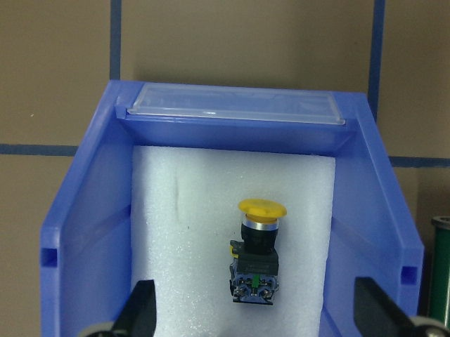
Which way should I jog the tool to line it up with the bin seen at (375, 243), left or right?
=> right
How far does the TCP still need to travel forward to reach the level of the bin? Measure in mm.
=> 40 mm
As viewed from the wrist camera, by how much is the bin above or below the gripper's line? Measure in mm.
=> 8 mm up
